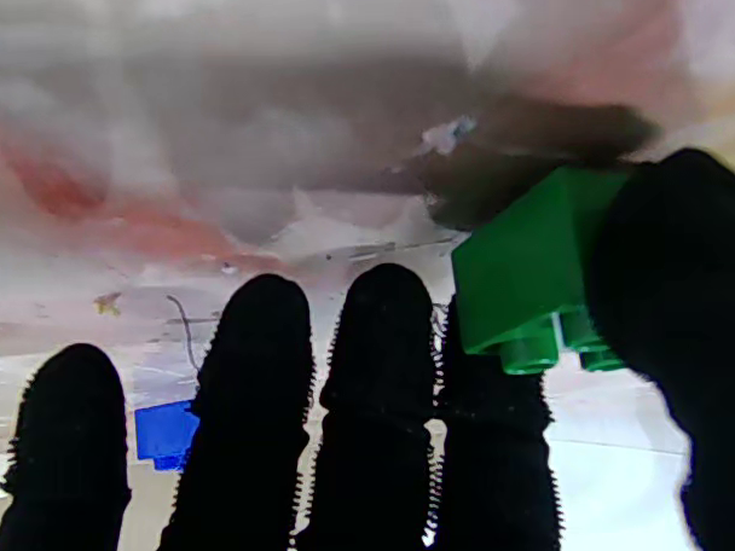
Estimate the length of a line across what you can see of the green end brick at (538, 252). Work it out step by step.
Actual size: about 3.0 cm
Opposite edges: (536, 373), (540, 182)
Size in the image = sqrt((540 - 536)^2 + (373 - 182)^2) = 191 px
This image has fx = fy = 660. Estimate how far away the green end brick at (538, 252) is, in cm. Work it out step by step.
Depth = focal length * actual size / size in the image = 660 * 3.0 / 191 = 10.4 cm
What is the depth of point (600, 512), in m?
0.566
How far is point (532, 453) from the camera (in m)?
0.118
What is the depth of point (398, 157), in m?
0.089
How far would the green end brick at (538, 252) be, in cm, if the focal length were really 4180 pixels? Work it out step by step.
Depth = focal length * actual size / size in the image = 4180 * 3.0 / 191 = 65.7 cm
